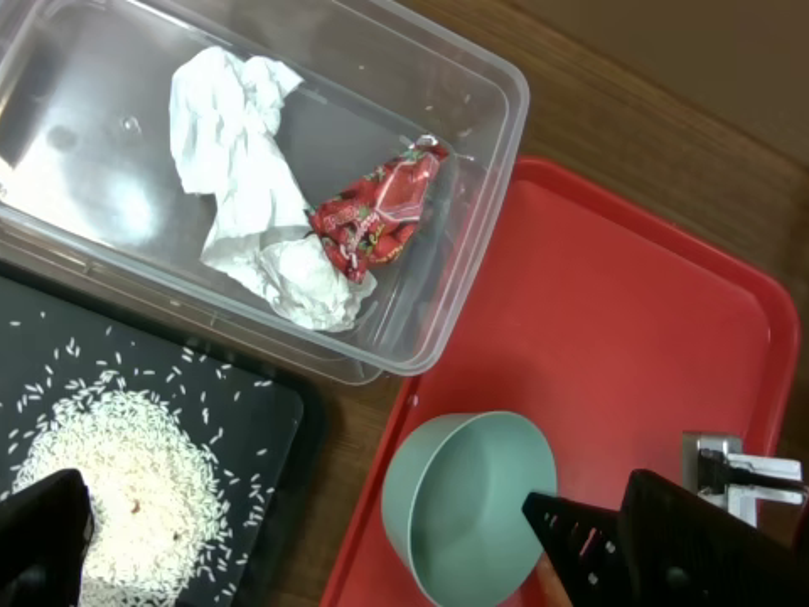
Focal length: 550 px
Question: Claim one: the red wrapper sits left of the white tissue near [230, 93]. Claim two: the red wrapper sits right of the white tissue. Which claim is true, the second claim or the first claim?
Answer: the second claim

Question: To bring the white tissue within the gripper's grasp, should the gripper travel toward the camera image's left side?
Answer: yes

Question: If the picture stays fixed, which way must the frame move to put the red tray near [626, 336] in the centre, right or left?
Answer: right

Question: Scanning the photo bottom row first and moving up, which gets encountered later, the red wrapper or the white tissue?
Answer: the white tissue

